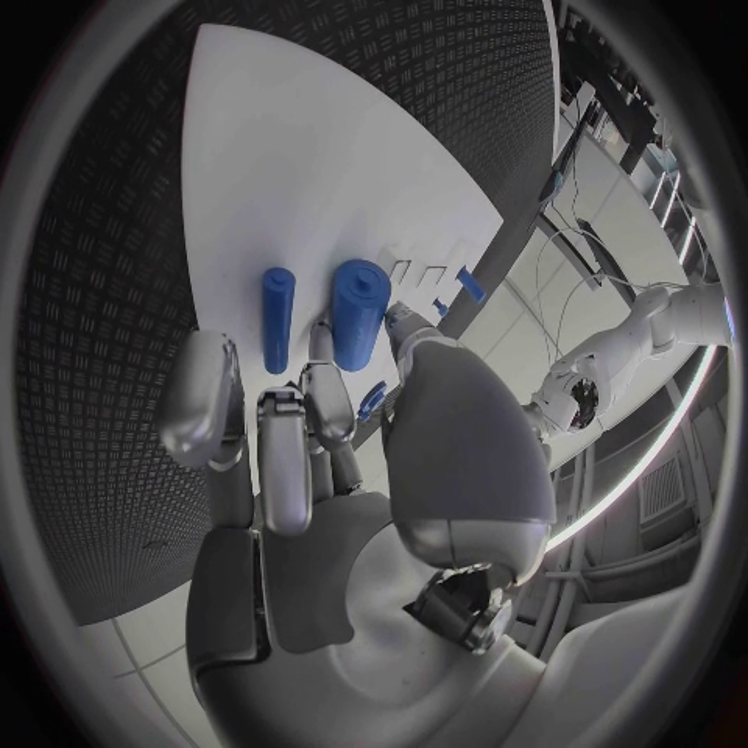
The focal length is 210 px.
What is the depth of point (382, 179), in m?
0.092
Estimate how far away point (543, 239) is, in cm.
99.9
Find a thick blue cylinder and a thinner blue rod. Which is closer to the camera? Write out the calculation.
Thick blue cylinder: at (357, 312), depth ≈ 11.1 cm
Thinner blue rod: at (278, 320), depth ≈ 8.7 cm
Compare the depths: 8.7 < 11.1
Answer: thinner blue rod
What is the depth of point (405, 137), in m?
0.081
